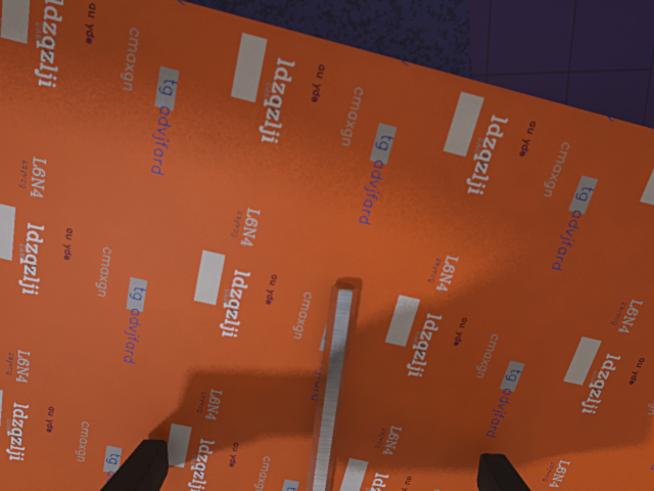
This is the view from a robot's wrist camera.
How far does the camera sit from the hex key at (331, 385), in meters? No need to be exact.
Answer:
0.11
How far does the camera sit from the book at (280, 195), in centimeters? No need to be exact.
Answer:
11
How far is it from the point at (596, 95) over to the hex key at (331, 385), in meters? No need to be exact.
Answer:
0.11
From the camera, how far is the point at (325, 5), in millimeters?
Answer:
113
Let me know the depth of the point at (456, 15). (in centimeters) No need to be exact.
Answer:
11
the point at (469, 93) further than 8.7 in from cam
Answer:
No.
